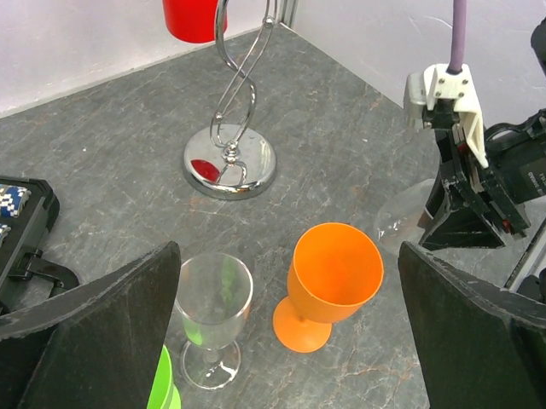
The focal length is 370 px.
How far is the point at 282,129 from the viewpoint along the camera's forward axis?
0.657m

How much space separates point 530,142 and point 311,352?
321 millimetres

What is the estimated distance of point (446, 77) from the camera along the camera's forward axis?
22.8 cm

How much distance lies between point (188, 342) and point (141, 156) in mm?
294

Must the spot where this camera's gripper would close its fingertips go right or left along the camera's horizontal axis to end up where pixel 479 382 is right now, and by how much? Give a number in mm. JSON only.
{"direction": "right", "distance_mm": 40}

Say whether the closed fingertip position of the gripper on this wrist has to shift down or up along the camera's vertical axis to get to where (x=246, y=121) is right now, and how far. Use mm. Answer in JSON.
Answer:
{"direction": "up", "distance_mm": 141}

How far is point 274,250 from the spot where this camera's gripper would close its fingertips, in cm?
36.7

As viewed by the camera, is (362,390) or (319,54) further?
(319,54)

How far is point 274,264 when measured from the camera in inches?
19.69

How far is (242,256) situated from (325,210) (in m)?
0.151

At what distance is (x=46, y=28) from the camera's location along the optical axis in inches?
22.60

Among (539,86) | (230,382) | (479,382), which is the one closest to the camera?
(479,382)

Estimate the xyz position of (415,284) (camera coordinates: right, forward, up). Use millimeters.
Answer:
(49, 124, -28)

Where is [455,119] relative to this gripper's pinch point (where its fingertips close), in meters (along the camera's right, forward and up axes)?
(0.116, 0.092, 0.077)

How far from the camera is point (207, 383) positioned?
1.329ft

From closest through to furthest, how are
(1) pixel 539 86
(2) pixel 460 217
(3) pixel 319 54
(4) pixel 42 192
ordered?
(2) pixel 460 217, (4) pixel 42 192, (1) pixel 539 86, (3) pixel 319 54

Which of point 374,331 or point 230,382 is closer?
point 230,382

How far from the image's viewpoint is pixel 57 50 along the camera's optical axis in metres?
0.605

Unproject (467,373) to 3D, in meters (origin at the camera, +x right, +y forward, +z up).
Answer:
(0.048, 0.088, -0.042)

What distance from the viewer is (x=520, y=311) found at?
7.6 cm

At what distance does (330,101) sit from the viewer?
2.375 feet

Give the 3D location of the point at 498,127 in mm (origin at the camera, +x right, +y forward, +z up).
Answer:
(179, 280, 61)

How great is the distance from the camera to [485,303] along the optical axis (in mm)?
82

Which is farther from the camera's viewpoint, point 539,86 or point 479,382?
point 539,86

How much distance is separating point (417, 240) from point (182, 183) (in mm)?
342

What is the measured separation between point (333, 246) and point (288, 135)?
1.089 feet

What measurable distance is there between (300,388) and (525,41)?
2.064 ft
